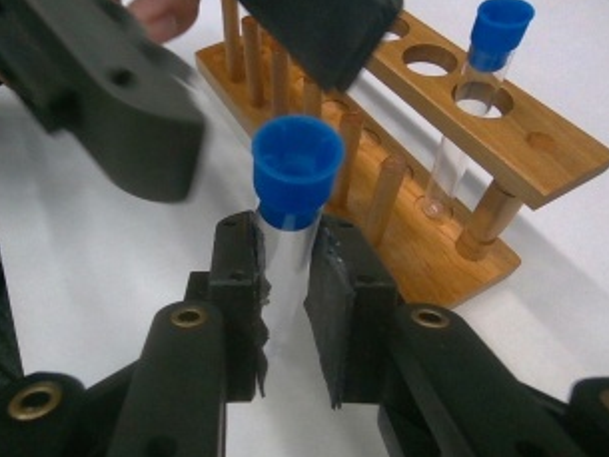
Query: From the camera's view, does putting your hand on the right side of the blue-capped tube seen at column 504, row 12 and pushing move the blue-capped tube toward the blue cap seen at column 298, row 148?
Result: yes
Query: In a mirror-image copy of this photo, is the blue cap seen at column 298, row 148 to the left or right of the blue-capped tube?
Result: right
